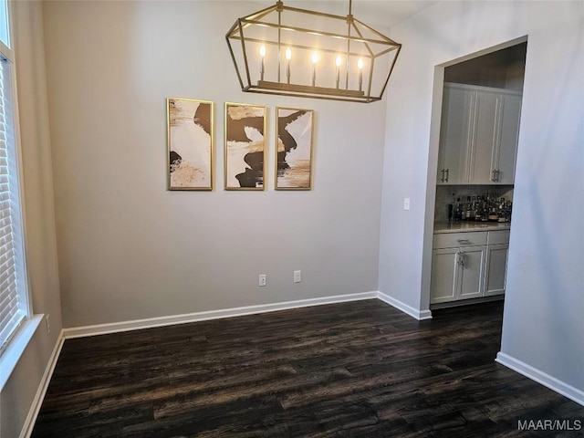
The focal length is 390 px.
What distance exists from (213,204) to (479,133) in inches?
116

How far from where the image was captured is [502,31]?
9.59ft

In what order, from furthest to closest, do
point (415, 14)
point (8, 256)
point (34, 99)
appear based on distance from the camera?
point (415, 14) → point (34, 99) → point (8, 256)

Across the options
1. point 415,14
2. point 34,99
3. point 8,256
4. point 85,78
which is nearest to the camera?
point 8,256

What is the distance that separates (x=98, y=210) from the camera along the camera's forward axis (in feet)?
10.8

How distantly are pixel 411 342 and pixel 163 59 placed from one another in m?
3.24

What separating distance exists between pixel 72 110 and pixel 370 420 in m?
3.16

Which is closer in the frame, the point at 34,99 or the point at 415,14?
the point at 34,99

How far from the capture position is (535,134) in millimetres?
2719

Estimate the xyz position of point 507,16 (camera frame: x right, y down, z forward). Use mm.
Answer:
(1600, -1498, 2879)

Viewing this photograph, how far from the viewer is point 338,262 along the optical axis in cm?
427

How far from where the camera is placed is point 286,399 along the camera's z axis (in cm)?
251

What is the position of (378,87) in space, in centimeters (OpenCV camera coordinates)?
(93, -143, 420)

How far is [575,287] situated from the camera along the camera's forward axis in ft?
8.24

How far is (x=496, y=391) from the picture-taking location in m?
2.64

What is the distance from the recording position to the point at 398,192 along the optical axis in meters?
4.11

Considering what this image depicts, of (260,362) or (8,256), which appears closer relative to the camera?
(8,256)

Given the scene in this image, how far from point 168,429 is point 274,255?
2008mm

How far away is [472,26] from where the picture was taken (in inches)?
125

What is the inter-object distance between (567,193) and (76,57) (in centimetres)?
374

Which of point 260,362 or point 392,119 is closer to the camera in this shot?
point 260,362

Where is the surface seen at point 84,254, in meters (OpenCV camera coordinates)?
(-1.77, 0.30, 3.30)

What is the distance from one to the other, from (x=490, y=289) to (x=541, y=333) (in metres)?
1.63
